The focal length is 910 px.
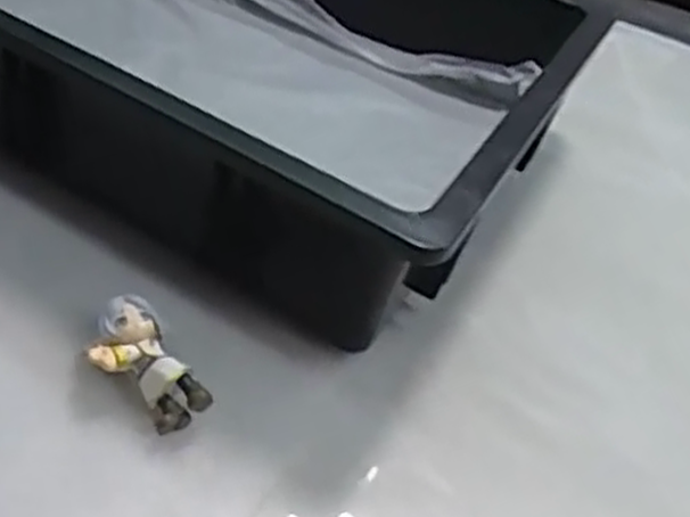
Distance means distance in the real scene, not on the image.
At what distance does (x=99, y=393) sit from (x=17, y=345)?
0.044 meters

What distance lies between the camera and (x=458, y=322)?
0.480 metres

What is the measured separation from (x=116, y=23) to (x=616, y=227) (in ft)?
1.151

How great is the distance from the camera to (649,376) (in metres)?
0.484

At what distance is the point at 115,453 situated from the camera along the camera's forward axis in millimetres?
366

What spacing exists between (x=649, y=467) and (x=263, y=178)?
0.699ft

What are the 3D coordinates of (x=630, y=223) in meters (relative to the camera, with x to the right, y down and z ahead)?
(0.168, -0.023, 0.581)

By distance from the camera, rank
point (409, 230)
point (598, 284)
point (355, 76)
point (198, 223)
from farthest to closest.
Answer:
point (355, 76) > point (598, 284) > point (198, 223) > point (409, 230)

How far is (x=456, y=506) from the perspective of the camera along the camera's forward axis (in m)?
0.395

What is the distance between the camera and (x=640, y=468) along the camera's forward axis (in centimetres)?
43.6

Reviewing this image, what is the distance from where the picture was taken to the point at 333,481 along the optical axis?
0.391 meters

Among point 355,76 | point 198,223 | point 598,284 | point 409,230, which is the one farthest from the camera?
point 355,76

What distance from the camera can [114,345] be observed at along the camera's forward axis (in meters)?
0.376

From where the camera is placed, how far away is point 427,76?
62.6 cm

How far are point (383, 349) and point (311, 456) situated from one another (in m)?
0.075

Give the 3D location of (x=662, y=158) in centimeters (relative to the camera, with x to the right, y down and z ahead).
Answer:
(21.5, -7.1, 66.8)

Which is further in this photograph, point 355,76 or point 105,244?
point 355,76

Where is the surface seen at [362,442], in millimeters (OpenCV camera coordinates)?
(6, 78, 408)

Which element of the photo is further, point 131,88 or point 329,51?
point 329,51

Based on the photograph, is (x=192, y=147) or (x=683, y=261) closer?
(x=192, y=147)

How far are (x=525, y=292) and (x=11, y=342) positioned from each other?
27.0 centimetres

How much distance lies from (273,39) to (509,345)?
0.285 metres

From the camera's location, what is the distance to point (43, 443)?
359mm
